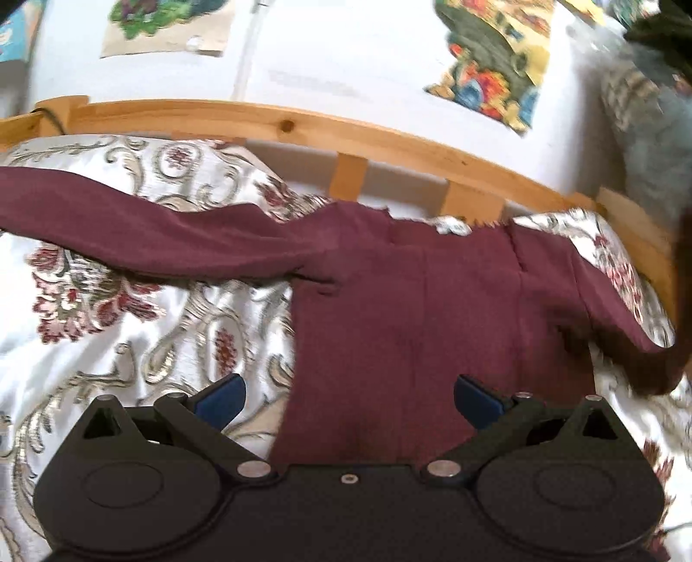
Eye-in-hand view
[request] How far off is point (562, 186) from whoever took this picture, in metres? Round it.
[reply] About 0.60 metres.
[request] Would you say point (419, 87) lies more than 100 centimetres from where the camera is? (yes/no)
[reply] No.
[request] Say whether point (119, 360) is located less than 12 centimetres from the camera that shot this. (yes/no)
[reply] No.
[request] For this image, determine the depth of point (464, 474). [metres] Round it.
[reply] About 0.06 metres.
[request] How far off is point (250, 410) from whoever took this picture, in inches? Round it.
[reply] About 8 inches.
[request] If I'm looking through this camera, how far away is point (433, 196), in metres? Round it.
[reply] About 0.53 metres.
